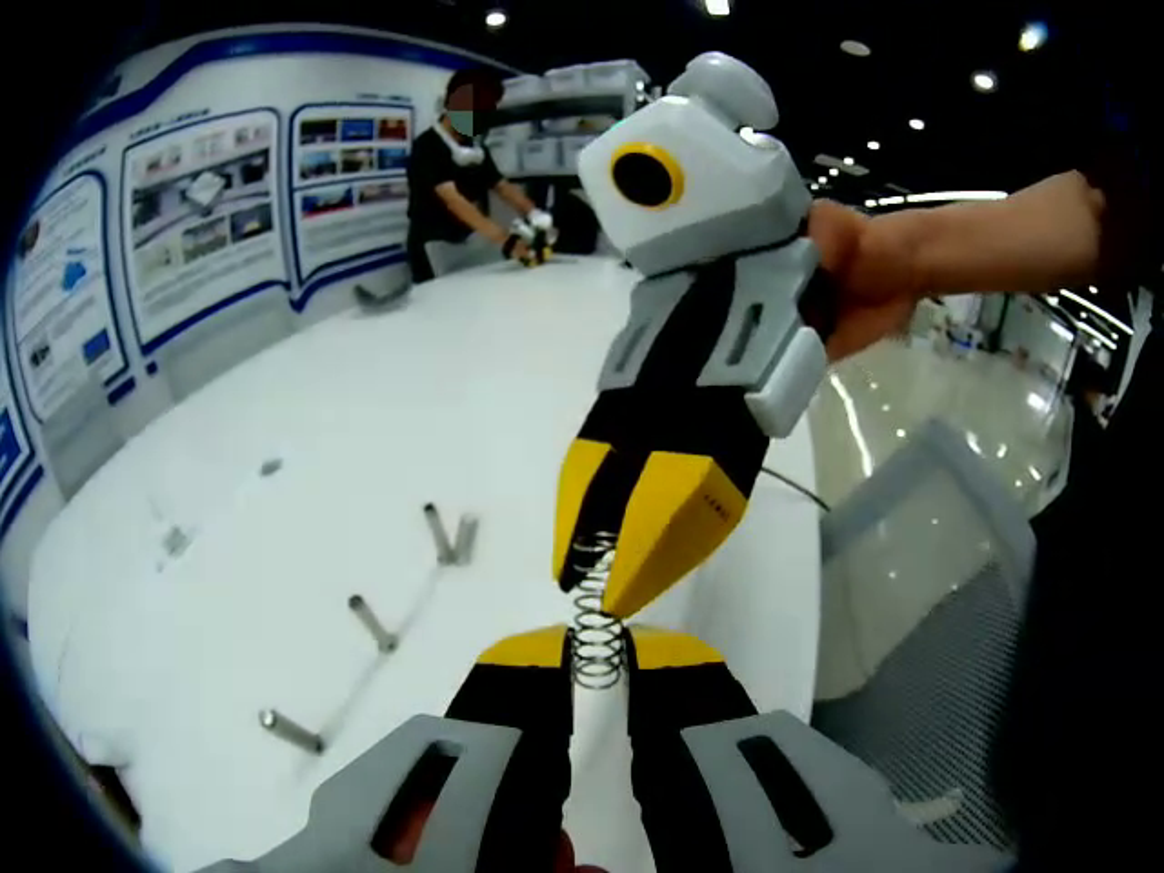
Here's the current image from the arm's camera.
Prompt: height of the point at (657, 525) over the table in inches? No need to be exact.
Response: About 7in.

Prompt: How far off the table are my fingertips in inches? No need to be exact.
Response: About 5in.

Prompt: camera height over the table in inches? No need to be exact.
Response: About 10in.

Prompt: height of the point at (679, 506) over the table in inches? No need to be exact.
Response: About 7in.

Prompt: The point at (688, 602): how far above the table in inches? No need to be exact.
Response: About 0in.

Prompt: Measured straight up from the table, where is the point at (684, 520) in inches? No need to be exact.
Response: About 7in.

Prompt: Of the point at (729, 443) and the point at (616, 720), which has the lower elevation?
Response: The point at (616, 720).

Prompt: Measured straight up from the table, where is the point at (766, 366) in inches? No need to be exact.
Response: About 8in.

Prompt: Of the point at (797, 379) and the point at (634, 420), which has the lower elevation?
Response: The point at (634, 420).

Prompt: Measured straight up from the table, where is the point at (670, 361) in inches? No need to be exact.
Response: About 8in.

